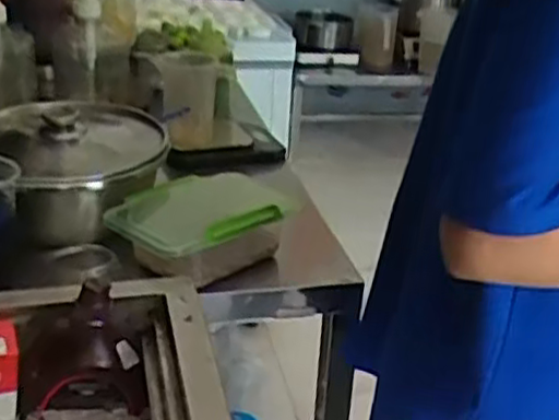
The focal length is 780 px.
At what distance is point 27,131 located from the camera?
105.6 cm

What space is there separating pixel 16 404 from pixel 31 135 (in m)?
0.430

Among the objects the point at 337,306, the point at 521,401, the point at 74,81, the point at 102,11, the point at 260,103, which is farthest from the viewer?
the point at 260,103

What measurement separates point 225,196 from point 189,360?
33.7cm

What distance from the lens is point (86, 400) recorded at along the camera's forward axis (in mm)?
762

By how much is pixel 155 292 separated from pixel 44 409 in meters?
0.154

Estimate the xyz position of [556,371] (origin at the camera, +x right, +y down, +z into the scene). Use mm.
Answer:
(249, 145, 703)

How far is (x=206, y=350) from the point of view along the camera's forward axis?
705 mm

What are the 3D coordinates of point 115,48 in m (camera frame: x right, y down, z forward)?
(-0.268, -0.263, 1.284)

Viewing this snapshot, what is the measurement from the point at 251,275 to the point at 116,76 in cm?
56.1

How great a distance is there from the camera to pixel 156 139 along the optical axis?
103.7cm

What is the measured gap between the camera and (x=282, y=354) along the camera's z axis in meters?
1.586

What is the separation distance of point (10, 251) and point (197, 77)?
0.407 metres

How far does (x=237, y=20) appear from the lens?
6.609 ft

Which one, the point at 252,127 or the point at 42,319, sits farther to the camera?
the point at 252,127

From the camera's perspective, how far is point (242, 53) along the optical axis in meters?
1.982

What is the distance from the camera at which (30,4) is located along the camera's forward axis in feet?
4.368

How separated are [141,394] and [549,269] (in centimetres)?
40.9

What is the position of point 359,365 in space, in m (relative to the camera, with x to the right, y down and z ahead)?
(0.095, 0.184, 0.925)

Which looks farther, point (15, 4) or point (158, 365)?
point (15, 4)

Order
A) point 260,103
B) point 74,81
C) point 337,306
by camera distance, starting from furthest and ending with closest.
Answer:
point 260,103 > point 74,81 > point 337,306

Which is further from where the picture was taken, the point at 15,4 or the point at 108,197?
the point at 15,4

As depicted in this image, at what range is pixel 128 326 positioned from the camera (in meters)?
0.825
